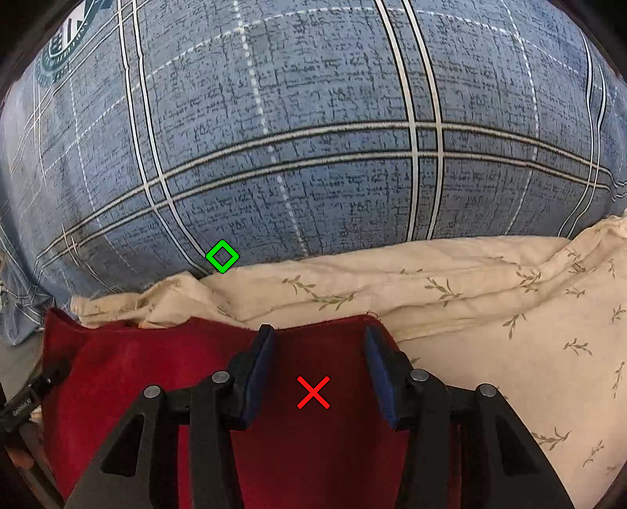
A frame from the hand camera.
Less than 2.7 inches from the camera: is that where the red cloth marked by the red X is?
no

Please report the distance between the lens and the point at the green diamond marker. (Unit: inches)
approx. 6.2 inches

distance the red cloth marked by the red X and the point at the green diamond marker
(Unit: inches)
approx. 4.2 inches

